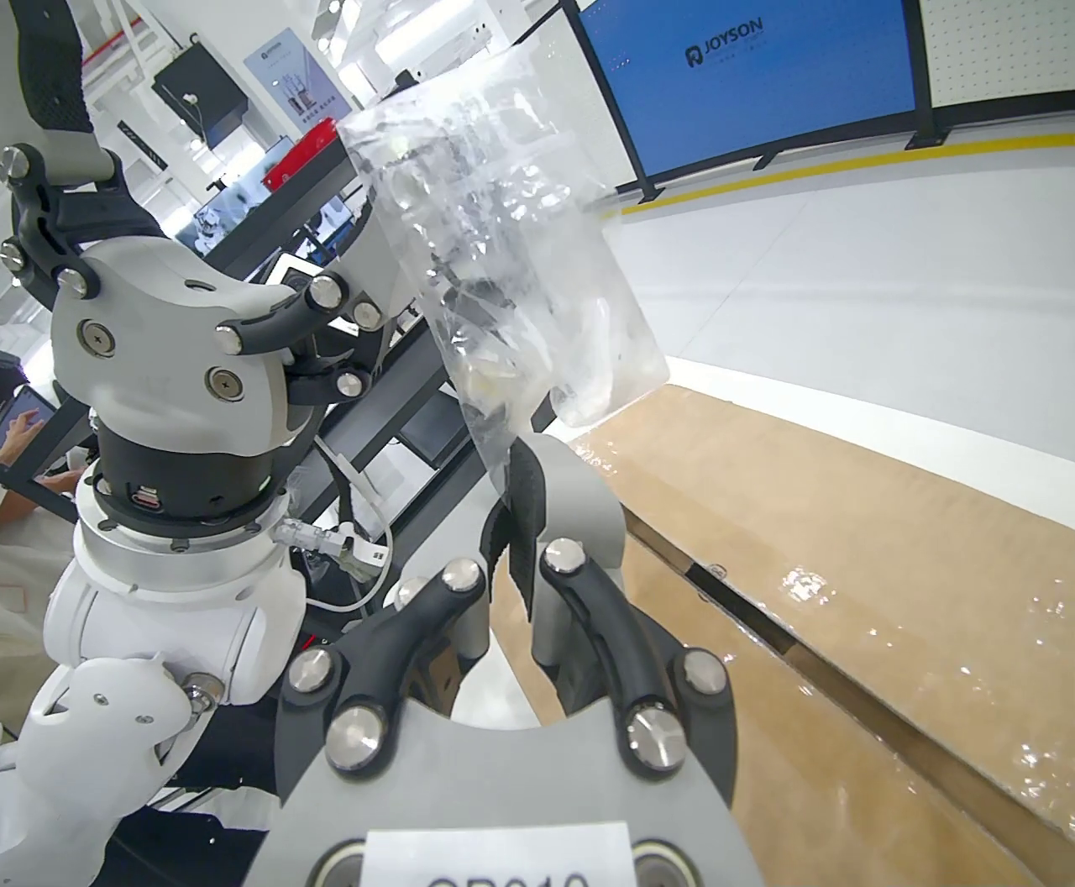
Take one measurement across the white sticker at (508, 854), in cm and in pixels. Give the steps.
Real span ~ 3.8 cm
Edges: (364, 854), (631, 854)
Span in the image = 631 - 364 = 267 px
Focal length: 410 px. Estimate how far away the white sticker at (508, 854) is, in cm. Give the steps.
Distance = focal length * real span / span in the image = 410 * 3.8 / 267 = 5.8 cm
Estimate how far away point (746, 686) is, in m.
0.184
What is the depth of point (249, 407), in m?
0.142
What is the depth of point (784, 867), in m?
0.142
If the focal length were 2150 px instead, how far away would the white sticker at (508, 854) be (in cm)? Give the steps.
Distance = focal length * real span / span in the image = 2150 * 3.8 / 267 = 30.6 cm
